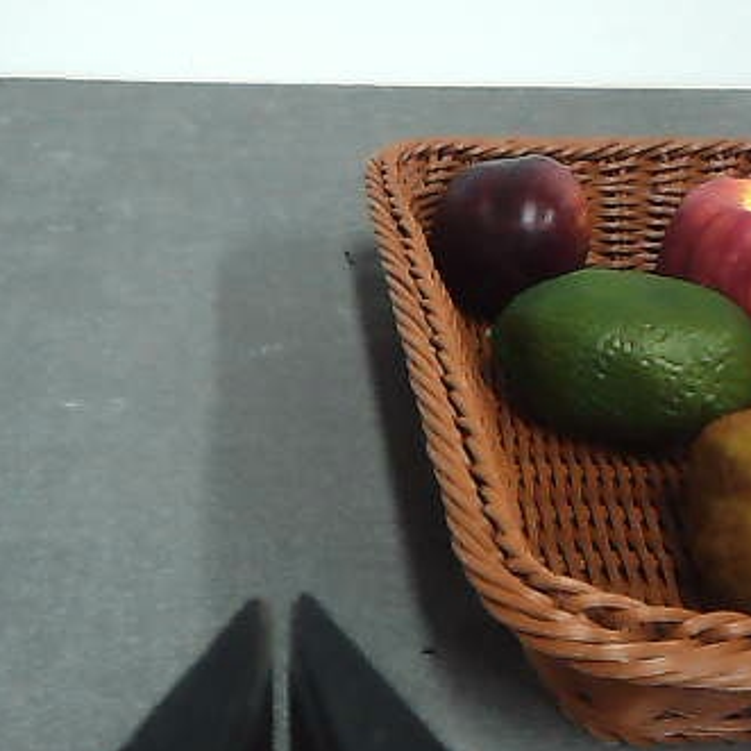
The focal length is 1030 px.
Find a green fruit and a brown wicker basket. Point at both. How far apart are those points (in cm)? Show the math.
Green fruit: pixel (616, 355), depth ≈ 31.8 cm
Brown wicker basket: pixel (566, 527), depth ≈ 30.8 cm
Gap across the image ≈ 5.5 cm
Depth gap = 31.8 − 30.8 = 1.0 cm
Straight-line distance = √(gap across the image² + depth gap²) = √(5.5² + 1.0²) = 5.6 cm
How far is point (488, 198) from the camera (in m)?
0.389
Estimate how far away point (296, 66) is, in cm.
69.2
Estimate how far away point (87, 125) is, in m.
0.625
